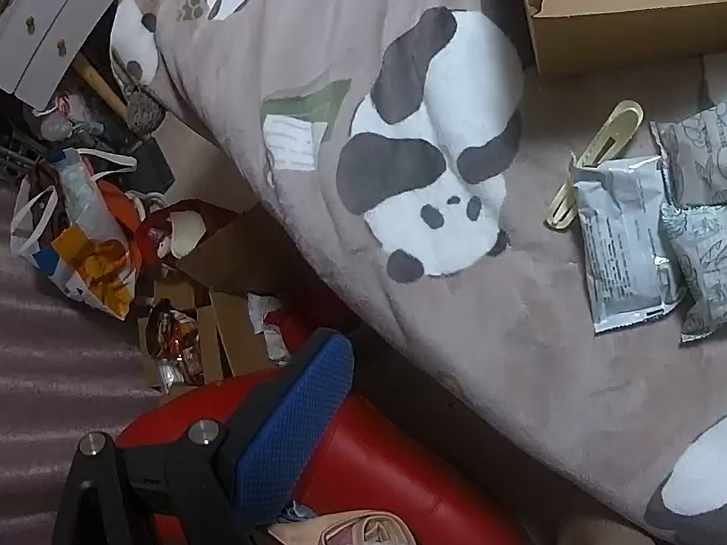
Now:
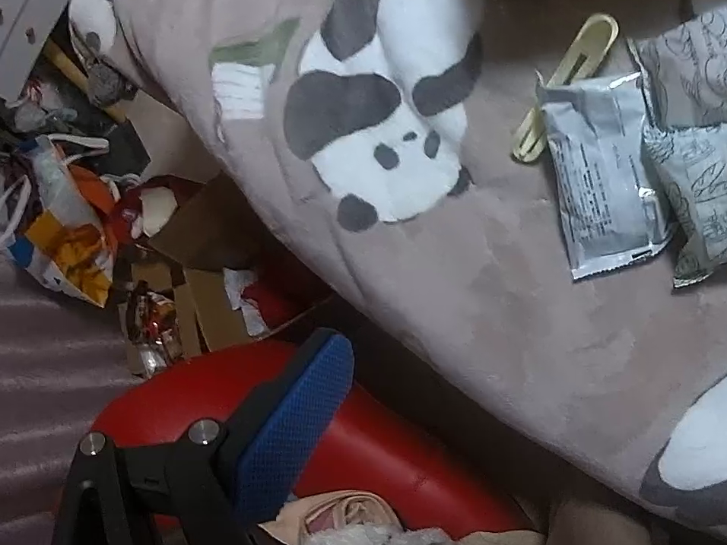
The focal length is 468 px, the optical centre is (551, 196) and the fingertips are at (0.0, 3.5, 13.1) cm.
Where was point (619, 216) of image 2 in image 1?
[637, 281]
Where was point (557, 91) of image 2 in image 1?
[588, 171]
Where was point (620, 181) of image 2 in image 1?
[639, 251]
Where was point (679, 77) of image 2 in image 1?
[694, 162]
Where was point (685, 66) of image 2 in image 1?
[700, 153]
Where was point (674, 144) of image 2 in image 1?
[687, 221]
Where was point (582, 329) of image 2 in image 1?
[602, 375]
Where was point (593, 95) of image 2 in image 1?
[619, 176]
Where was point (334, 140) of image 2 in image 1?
[385, 199]
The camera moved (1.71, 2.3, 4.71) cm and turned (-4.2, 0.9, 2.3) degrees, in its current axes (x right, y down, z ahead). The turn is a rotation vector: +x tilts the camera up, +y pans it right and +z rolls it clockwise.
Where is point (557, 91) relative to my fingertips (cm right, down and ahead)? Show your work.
Match in image 1: (588, 171)
Lens distortion: small
With the camera's turn undone = (588, 171) rotated by (4.2, -0.9, -2.3) degrees = (579, 135)
Disparity in y = 135 - 91 = 44 px
Pixels from centre = 135 - 196 = -61 px
Depth = (focal length * move down - pixels from centre * move ahead) / disparity = (468 * 2.3 - (-61) * 4.71) / 44 = (1076.4 - (-287.31)) / 44 = 1363.71 / 44 = 31.0 cm
Right of the camera = (x - centre x) * depth / focal length = (557 - 551) * 31.0 / 468 = 0.4 cm
Down from the camera = (y - centre y) * depth / focal length = (91 - 196) * 31.0 / 468 = -7.0 cm
Offset = (right, down, depth) - fingertips = (0.4, -7.0, 31.0) - (0.0, 3.5, 13.1) = (0.4, -10.5, 17.9) cm
Between the fingers? no
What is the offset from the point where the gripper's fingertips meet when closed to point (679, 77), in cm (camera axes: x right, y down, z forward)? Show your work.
Match in image 1: (694, 162)
Lens distortion: too large to triangulate
Depth by eye ~ 29.4 cm
Right of the camera ~ 8.4 cm
Down from the camera ~ -7.9 cm
Offset = (right, down, depth) - fingertips = (8.4, -7.9, 29.4) - (0.0, 3.5, 13.1) = (8.4, -11.4, 16.3) cm
Between the fingers? no
